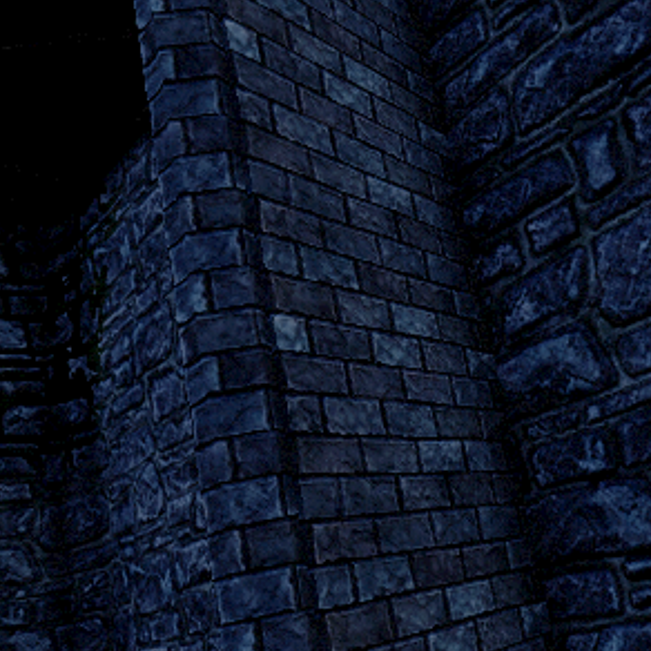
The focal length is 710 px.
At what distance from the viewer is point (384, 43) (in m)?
4.73

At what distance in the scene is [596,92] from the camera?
3986 mm

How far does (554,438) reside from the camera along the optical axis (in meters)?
3.84

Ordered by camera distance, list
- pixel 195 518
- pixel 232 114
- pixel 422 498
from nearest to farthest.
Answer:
1. pixel 422 498
2. pixel 232 114
3. pixel 195 518

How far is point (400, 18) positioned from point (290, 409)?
302 centimetres

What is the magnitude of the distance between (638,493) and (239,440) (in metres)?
2.02

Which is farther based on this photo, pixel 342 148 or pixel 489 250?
pixel 489 250

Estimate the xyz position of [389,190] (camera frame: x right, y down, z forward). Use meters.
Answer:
(0.39, -0.73, 4.19)

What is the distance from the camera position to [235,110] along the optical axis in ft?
12.1

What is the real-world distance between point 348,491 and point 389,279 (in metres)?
1.25

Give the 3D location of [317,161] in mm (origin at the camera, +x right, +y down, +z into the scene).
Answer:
(0, -795, 3876)

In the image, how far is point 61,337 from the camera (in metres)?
9.10

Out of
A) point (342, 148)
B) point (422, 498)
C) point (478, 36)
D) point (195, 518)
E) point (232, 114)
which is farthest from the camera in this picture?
point (195, 518)

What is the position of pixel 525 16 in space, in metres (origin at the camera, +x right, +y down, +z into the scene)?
(1.22, -1.80, 4.46)

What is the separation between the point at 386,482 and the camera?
10.8 ft

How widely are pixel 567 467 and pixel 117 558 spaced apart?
559cm

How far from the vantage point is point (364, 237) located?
12.8ft

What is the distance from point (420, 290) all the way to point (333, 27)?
157cm

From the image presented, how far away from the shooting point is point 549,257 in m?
4.06

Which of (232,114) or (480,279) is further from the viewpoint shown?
(480,279)

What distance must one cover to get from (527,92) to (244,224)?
2.03 m

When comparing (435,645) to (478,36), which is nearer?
(435,645)

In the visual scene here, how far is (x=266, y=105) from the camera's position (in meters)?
3.78
